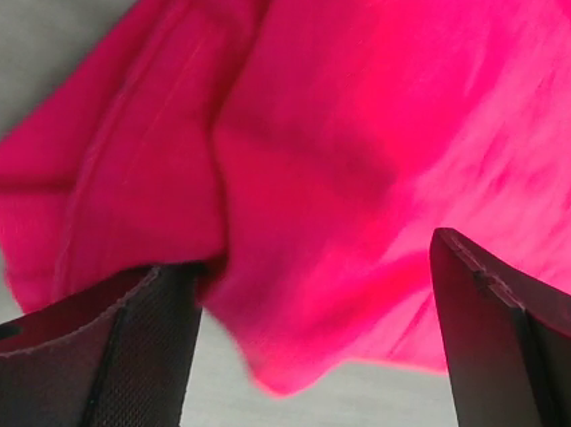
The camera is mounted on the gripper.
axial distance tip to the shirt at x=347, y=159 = 2.1 cm
